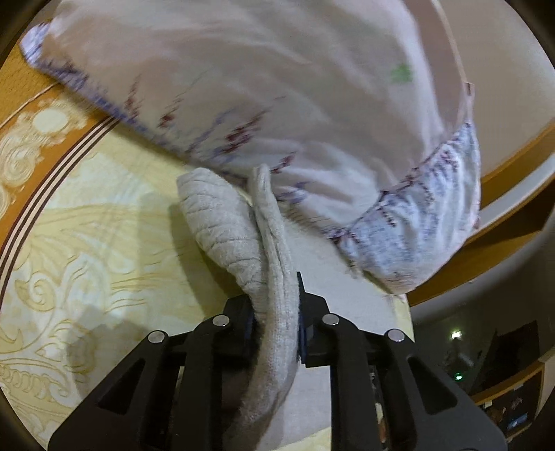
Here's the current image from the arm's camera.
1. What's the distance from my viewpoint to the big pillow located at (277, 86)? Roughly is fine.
5 inches, roughly.
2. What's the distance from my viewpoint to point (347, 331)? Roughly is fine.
3 inches, roughly.
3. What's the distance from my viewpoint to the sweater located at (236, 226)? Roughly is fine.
5 inches, roughly.
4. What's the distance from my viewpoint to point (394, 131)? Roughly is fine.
7 inches, roughly.
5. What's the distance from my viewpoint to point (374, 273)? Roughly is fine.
15 inches, roughly.
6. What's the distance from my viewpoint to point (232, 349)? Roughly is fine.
3 inches, roughly.
